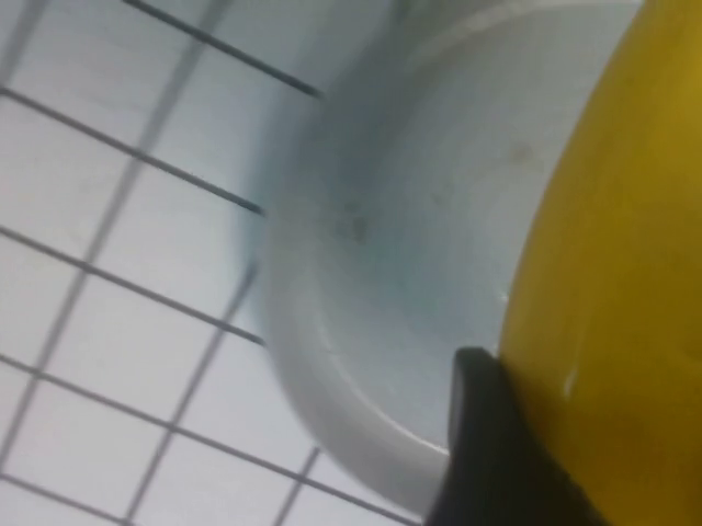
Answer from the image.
The point at (500, 232) has a depth from the camera of 20.9 cm.
In camera coordinates, the point at (135, 221) has a depth of 21.0 cm.
A straight line from the point at (500, 232) to the grey plate @ (406, 219) would be 3.0 cm long.
The point at (387, 289) is at a depth of 21.2 cm.
The grey plate @ (406, 219) lies at roughly 20.8 cm from the camera.
